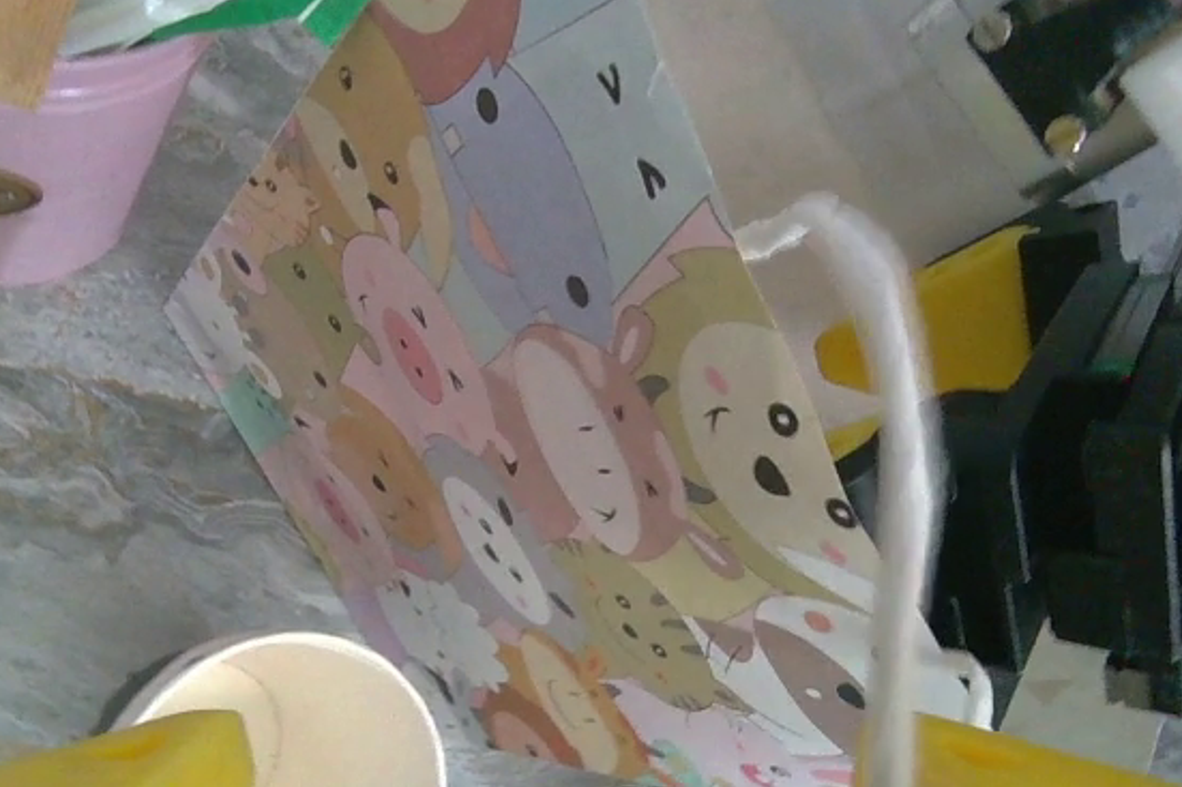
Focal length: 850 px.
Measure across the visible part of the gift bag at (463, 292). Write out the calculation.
Real span ≈ 20.7 cm
Edge pixels: (352, 27), (671, 786)
Span in the image = √((671 − 352)² + (786 − 27)²) = 823 px
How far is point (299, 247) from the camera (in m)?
0.232
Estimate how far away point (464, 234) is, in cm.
17.6
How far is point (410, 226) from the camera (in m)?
0.188
